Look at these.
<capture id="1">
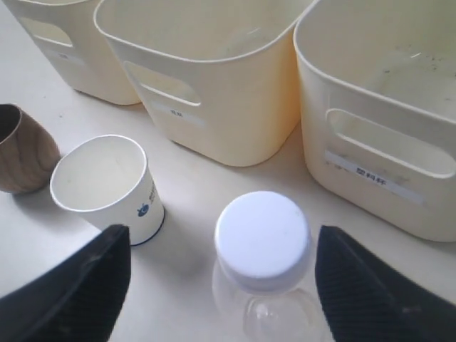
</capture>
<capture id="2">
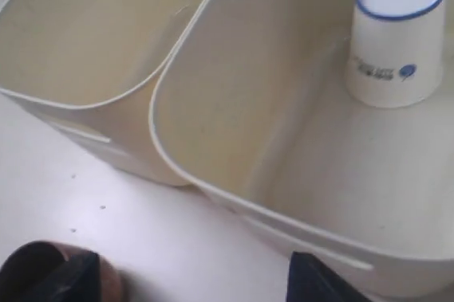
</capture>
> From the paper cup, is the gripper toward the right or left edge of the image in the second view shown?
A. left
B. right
A
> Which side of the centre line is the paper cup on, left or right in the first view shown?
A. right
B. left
B
